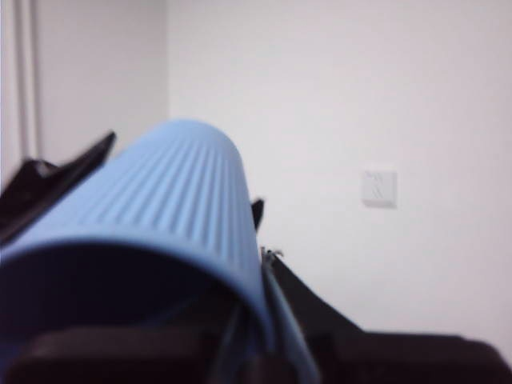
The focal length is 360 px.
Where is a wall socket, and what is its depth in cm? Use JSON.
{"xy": [378, 188], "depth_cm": 91.3}
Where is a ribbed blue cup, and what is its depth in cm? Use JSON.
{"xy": [168, 200], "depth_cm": 9.7}
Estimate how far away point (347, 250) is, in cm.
97.7
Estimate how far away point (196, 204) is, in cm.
10.1
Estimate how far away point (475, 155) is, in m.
0.802
